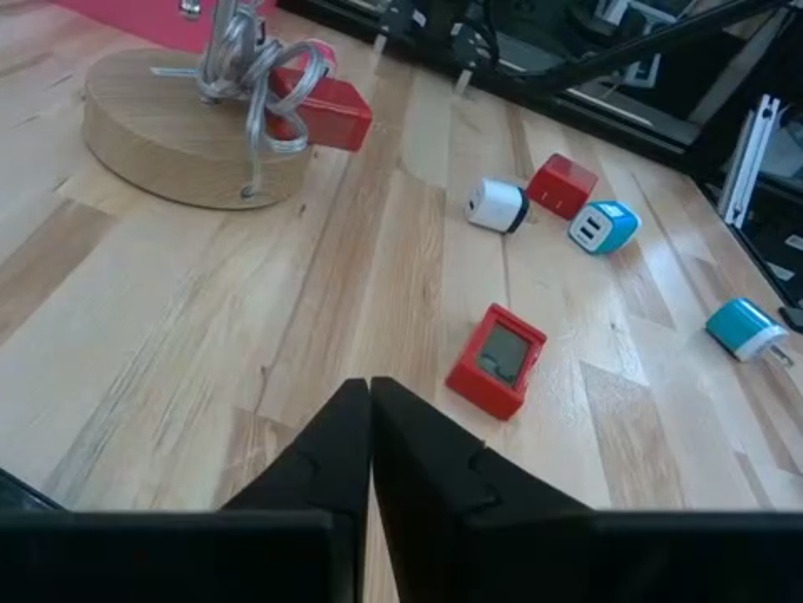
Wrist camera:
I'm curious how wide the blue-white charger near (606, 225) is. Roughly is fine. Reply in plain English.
The breadth of the blue-white charger near (606, 225) is about 0.04 m.

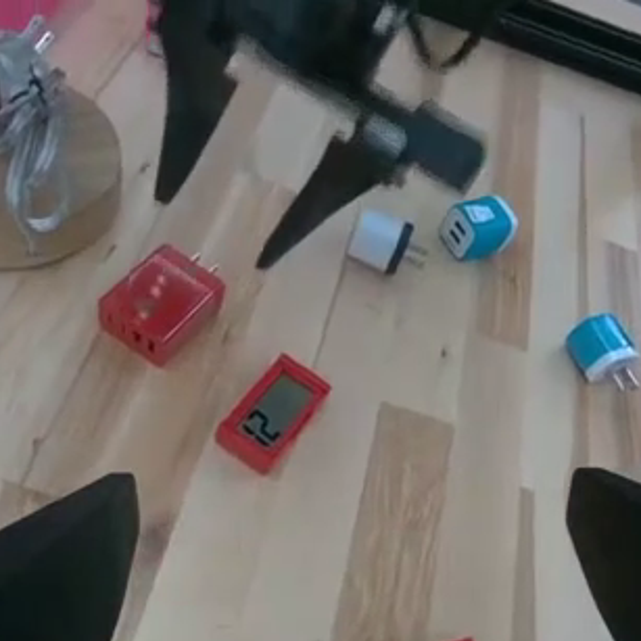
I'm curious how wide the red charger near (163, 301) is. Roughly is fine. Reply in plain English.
The breadth of the red charger near (163, 301) is about 0.06 m.

